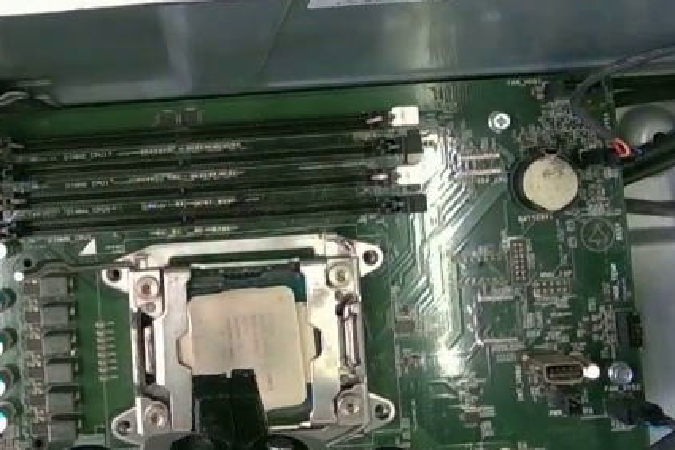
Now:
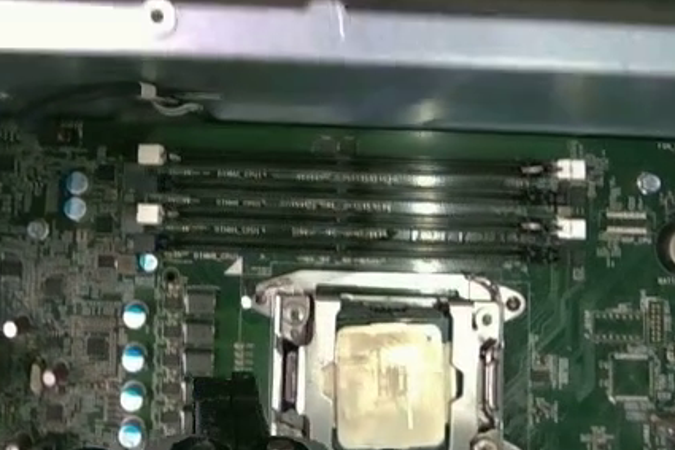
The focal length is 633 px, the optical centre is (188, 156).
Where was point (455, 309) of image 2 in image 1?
[307, 268]
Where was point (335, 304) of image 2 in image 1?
[185, 274]
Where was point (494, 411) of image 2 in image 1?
[357, 365]
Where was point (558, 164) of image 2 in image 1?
[392, 112]
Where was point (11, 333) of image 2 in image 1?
out of view
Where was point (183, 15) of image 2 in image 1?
out of view
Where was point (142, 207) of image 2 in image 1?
out of view
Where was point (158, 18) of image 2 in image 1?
out of view
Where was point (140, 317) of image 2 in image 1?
out of view
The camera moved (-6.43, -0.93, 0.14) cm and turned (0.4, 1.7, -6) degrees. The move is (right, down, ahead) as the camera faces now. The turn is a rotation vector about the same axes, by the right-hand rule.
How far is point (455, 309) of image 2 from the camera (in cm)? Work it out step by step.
Same point in image 1: (307, 268)
Lens distortion: small
Corrected for the turn = (307, 268) rotated by (-0.4, -1.7, 6) degrees = (275, 283)
Parallax in x = 275 - 455 = -180 px
Pixels from centre = 275 - 188 = 87 px
Depth = (focal length × move right - pixels from centre × move ahead) / parallax = (633 × (-6.43) - 87 × 0.14) / (-180) = (-4070.19 - 12.18) / (-180) = -4082.37 / (-180) = 22.7 cm
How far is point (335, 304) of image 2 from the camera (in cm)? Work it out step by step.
Same point in image 1: (185, 274)
Lens distortion: small
Corrected for the turn = (185, 274) rotated by (-0.4, -1.7, 6) degrees = (154, 277)
Parallax in x = 154 - 335 = -181 px
Pixels from centre = 154 - 188 = -34 px
Depth = (focal length × move right - pixels from centre × move ahead) / parallax = (633 × (-6.43) - (-34) × 0.14) / (-181) = (-4070.19 - (-4.76)) / (-181) = -4065.43 / (-181) = 22.5 cm
